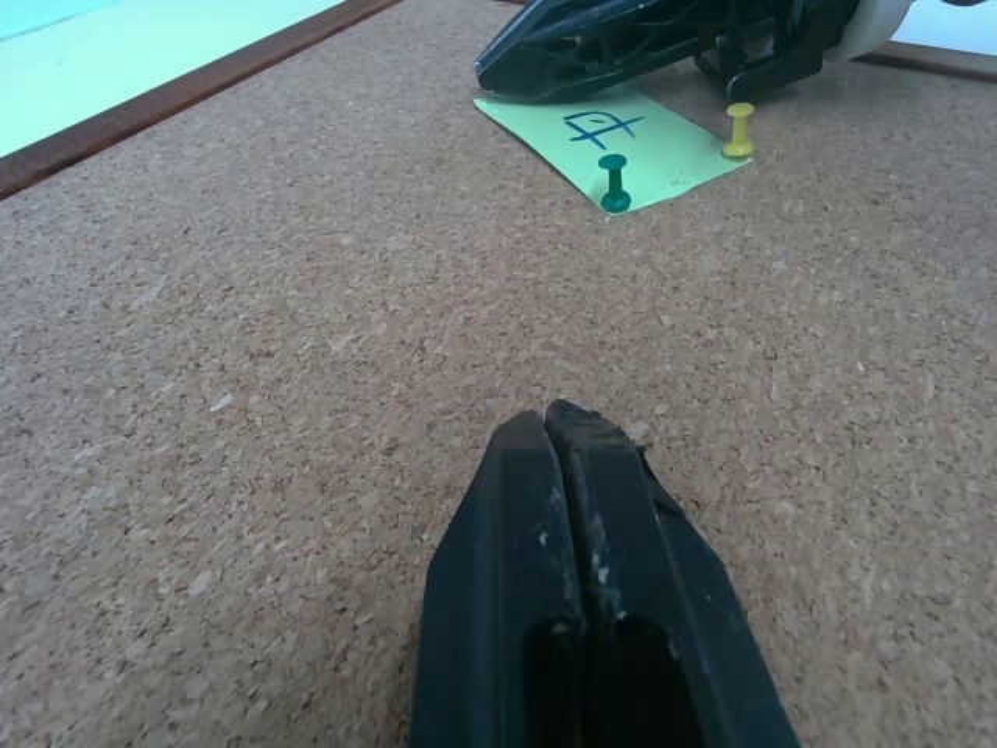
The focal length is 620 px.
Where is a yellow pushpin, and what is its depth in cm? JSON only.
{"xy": [740, 130], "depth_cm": 16.7}
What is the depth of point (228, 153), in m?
0.180
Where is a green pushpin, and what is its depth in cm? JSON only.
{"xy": [614, 183], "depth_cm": 15.3}
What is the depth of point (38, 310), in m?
0.134
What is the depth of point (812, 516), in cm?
9.6
